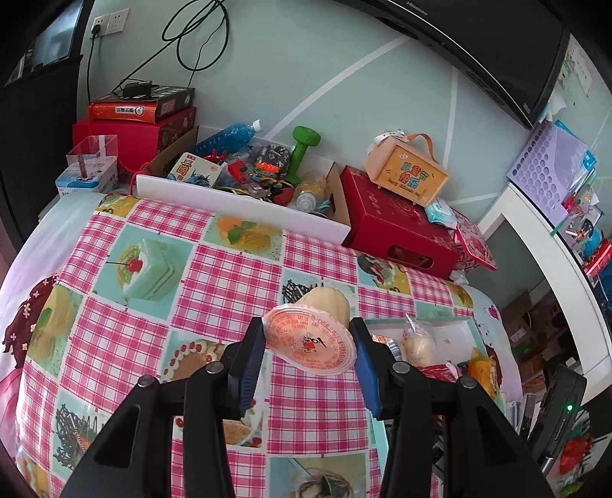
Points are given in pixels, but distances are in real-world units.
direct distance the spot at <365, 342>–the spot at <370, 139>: 634 mm
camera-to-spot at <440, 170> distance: 521 mm
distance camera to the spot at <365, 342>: 94 mm
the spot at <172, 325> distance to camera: 235 mm
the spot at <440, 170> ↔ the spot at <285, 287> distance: 521 mm
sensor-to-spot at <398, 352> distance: 271 mm
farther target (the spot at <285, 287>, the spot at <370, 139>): the spot at <370, 139>
